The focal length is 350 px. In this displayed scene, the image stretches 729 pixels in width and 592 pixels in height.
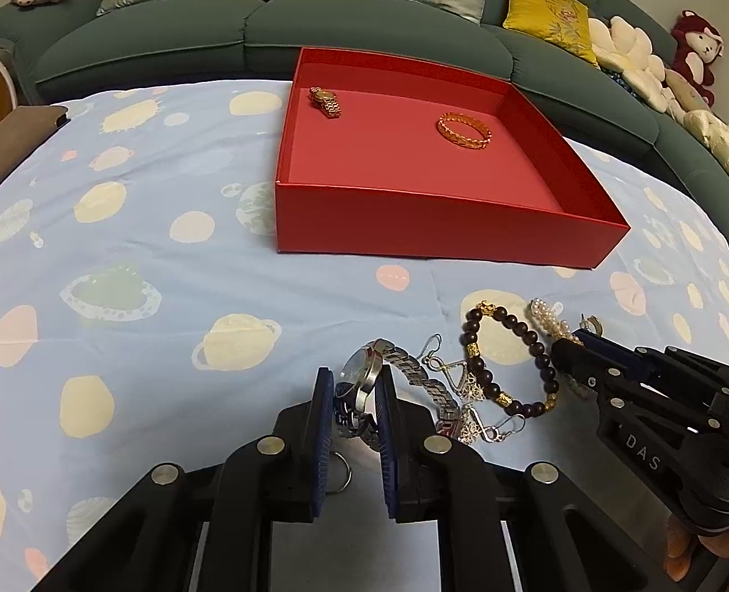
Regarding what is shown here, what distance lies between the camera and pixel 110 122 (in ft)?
0.827

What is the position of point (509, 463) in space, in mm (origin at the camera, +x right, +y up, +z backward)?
(72, -82, -147)

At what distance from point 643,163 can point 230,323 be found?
1.461 metres

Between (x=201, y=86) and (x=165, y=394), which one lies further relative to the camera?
(x=201, y=86)

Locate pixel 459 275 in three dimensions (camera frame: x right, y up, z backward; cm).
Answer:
(5.8, 1.3, -20.7)

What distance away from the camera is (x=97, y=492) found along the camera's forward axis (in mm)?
102

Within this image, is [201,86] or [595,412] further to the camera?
[201,86]

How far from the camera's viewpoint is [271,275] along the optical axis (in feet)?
0.606

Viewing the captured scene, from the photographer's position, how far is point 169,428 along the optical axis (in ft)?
0.425

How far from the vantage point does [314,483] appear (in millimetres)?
67

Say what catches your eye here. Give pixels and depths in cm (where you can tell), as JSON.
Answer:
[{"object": "pearl necklace", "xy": [546, 316]}, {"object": "gold watch", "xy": [326, 101], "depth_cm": 28.2}, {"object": "silver watch", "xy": [362, 372], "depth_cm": 11.6}, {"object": "red box", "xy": [429, 222], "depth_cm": 18.1}, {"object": "dark bead bracelet", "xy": [510, 359]}, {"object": "blue planet-print cloth", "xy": [131, 281], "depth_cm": 16.6}]

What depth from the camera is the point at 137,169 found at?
216 millimetres

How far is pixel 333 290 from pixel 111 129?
0.287 m

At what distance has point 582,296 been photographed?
219 millimetres

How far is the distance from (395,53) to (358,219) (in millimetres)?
757

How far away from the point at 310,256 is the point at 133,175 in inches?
6.44

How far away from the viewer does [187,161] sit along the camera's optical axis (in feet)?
0.748
